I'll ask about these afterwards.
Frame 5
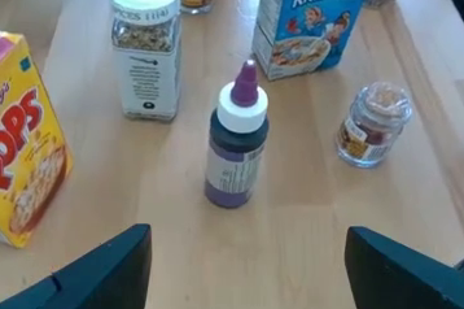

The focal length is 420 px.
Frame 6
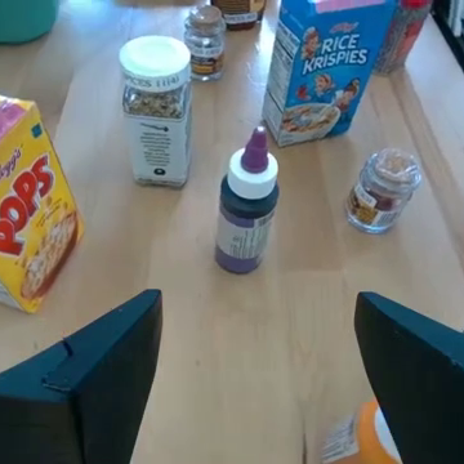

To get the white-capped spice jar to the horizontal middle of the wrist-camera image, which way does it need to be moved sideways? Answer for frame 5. Right.
